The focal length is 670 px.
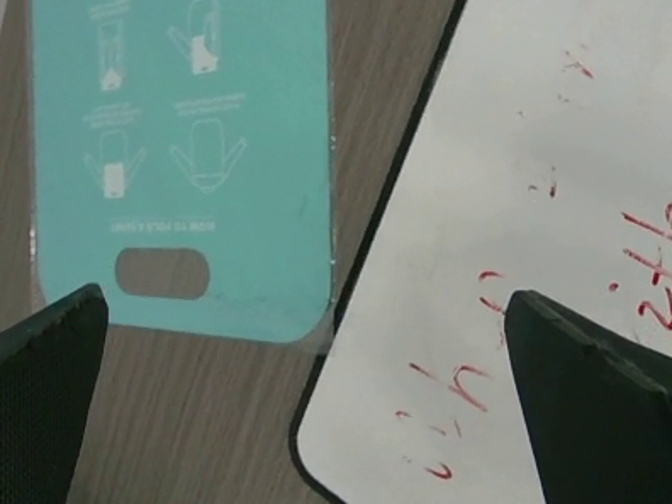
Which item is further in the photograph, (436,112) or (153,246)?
(153,246)

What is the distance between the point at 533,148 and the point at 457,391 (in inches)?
4.62

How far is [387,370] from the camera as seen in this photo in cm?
33.6

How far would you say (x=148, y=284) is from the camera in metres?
0.423

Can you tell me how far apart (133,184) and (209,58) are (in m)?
0.098

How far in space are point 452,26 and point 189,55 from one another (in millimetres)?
168

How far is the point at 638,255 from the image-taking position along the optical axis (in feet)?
0.890

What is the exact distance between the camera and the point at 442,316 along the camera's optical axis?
31.9 cm

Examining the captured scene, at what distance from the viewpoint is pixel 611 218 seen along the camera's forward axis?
10.85 inches

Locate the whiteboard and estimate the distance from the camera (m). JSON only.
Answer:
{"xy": [666, 61], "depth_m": 0.260}

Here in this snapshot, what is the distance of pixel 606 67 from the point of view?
0.272 meters

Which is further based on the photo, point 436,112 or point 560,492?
point 436,112

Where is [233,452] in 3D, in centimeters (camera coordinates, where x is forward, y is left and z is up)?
(39.4, 6.0, -11.6)

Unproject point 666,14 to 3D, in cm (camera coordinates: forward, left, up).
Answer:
(25.9, -13.1, 9.4)

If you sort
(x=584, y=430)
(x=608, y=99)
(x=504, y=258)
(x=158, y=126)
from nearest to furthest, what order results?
(x=584, y=430) < (x=608, y=99) < (x=504, y=258) < (x=158, y=126)

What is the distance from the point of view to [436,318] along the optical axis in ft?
1.050

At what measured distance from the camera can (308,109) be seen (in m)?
0.352

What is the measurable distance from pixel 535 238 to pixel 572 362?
187 mm
